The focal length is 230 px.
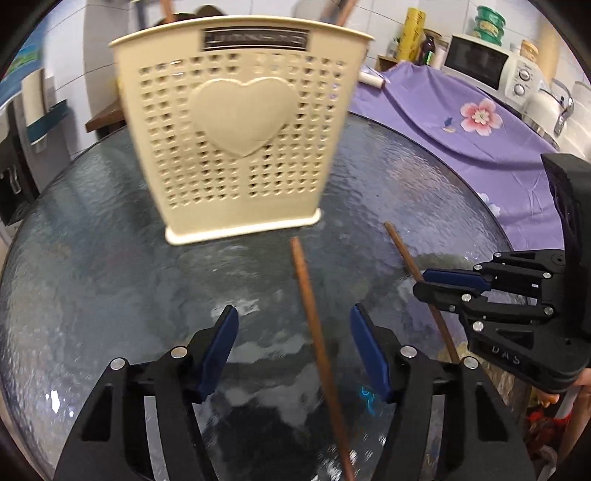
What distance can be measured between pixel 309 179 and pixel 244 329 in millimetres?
112

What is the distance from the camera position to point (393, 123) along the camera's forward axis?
0.602 meters

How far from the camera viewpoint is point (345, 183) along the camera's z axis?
251 millimetres

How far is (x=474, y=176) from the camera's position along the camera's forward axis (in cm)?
49.2

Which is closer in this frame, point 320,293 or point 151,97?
point 151,97

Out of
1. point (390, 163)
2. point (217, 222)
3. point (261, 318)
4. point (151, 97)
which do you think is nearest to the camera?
point (151, 97)

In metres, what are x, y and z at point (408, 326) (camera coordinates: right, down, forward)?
(0.084, 0.058, 0.147)

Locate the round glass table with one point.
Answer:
(110, 258)

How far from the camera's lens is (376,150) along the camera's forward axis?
13.16 inches

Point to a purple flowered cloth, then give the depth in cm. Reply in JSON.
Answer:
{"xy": [461, 122], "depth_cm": 52.4}

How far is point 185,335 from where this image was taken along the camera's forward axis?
0.410ft

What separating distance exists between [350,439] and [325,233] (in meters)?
0.159

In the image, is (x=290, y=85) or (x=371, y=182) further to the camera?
(x=371, y=182)

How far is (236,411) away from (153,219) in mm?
175

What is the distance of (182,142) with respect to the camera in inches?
4.15

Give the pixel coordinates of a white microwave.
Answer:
[487, 63]

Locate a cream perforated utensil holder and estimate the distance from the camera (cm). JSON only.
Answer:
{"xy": [236, 137], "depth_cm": 11.4}

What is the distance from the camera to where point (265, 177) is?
0.146m

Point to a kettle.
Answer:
(546, 107)

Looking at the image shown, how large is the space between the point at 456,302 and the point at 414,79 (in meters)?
1.011

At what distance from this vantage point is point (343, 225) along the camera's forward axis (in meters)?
0.204

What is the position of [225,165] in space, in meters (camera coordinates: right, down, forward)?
(-0.043, -0.051, 0.128)
